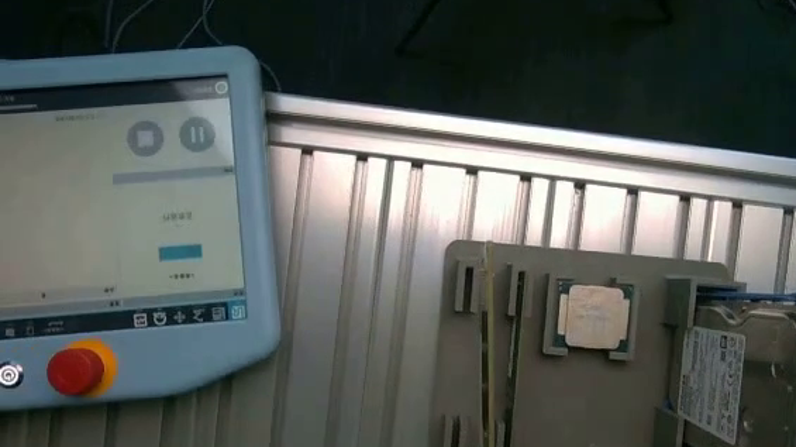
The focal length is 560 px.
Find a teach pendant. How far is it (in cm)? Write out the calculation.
Location: (126, 227)
Edges: (120, 53), (141, 398)
Size in pixels = √((141 − 120)² + (398 − 53)²) = 346 px
Real size ≈ 22.7 cm
Depth = focal length × real size / size in pixels = 560 × 22.7 / 346 = 36.7 cm
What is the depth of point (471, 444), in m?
0.392
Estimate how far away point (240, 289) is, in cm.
36.6
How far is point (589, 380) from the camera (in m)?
0.396
